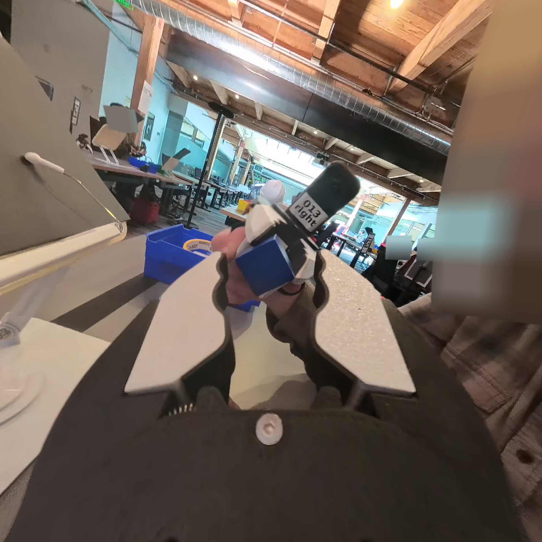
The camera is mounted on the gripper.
Checking the point at (135, 315) against the point at (369, 118), the one with less depth is the point at (135, 315).
A string stretched from the point at (109, 205) to the point at (369, 118) would measure 423.8 cm.
Depth-wise, the point at (109, 205) exceeds the point at (163, 538) by 26.1 cm.
Looking through the camera, the point at (452, 40) is about 231.0 cm away.
From the look of it, the point at (264, 351) is 44.8 cm from the camera.
The depth at the point at (178, 216) is 399.8 cm.
The distance separating the point at (452, 40) and the point at (264, 351) is roughly 362.9 cm.
